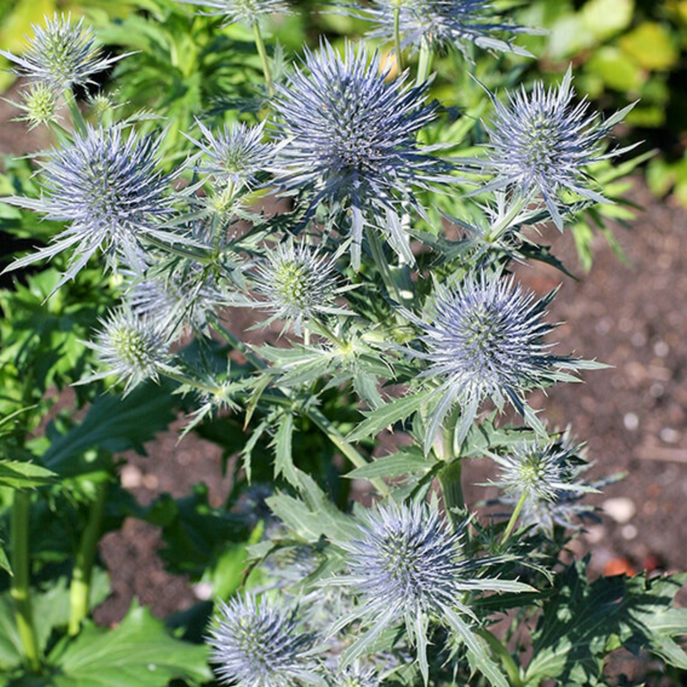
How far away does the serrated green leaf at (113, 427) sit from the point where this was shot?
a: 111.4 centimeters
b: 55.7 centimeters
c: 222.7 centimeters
b

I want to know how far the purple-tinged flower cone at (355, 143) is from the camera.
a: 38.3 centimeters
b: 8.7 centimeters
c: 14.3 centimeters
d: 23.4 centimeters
a

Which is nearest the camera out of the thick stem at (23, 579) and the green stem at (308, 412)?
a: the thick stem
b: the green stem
b

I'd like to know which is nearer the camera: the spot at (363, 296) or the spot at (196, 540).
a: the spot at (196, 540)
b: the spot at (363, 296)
b

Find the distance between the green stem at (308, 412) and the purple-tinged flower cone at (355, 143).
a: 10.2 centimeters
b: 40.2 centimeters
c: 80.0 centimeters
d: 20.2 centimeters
a

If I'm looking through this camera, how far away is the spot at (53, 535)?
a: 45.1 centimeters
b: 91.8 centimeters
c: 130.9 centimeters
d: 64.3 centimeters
d

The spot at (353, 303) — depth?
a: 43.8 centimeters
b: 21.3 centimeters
a

